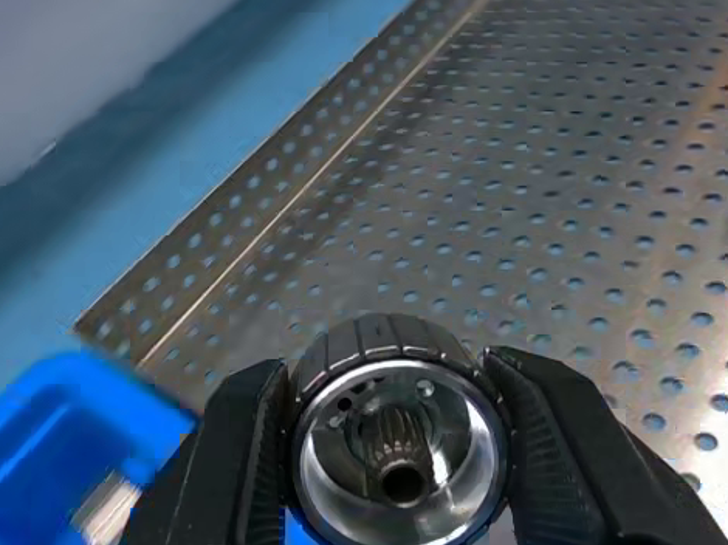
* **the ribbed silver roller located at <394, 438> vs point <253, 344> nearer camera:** the ribbed silver roller located at <394, 438>
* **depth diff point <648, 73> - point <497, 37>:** -7 cm
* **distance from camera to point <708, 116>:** 30 cm
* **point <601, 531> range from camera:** 6 cm
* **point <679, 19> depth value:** 35 cm
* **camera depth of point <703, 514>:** 6 cm
